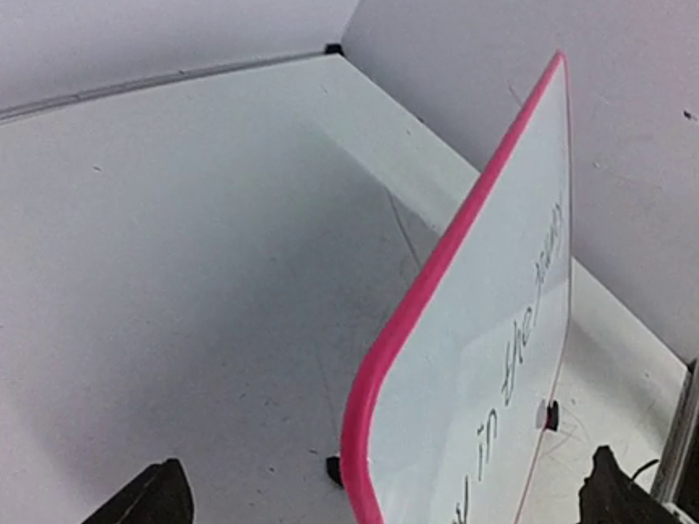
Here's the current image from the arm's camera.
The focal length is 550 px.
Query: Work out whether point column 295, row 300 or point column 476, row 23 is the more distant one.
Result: point column 476, row 23
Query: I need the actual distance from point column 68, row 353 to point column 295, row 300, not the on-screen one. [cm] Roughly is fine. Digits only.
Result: 20
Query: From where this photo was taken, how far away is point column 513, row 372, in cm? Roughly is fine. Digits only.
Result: 30
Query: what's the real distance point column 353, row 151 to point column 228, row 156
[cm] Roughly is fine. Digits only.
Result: 17
